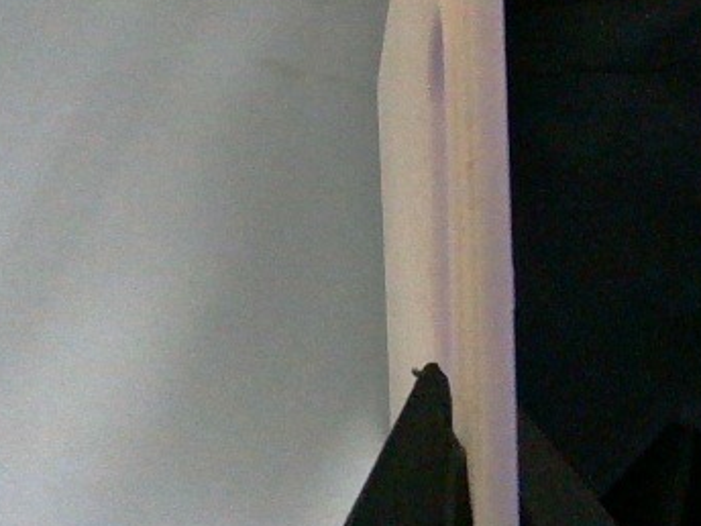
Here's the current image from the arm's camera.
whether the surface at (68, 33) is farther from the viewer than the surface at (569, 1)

yep

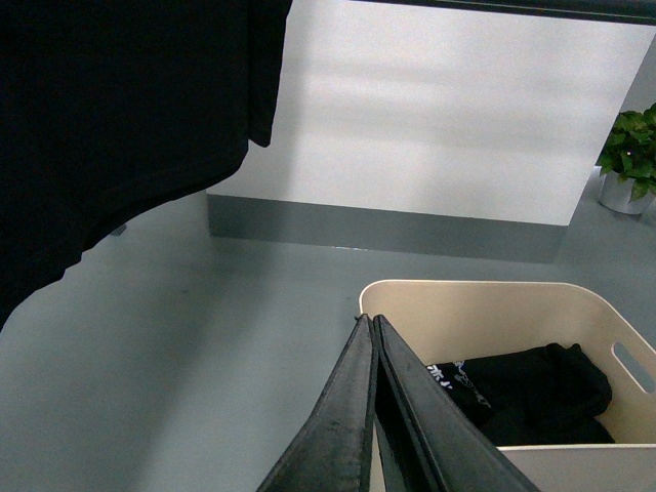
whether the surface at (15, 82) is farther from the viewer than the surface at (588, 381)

nope

